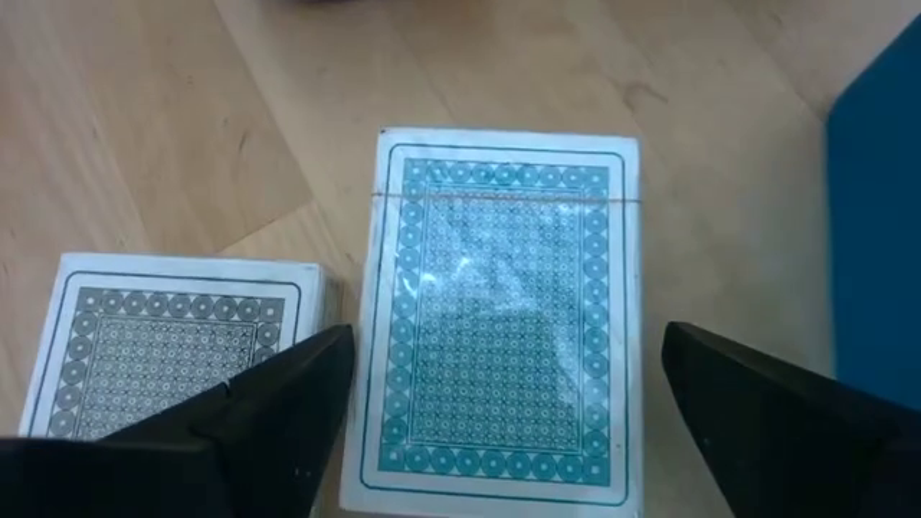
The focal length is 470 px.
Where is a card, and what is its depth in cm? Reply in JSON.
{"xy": [497, 416], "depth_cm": 10.5}
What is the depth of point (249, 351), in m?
0.110
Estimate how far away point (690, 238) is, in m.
0.130
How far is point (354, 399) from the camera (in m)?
0.106
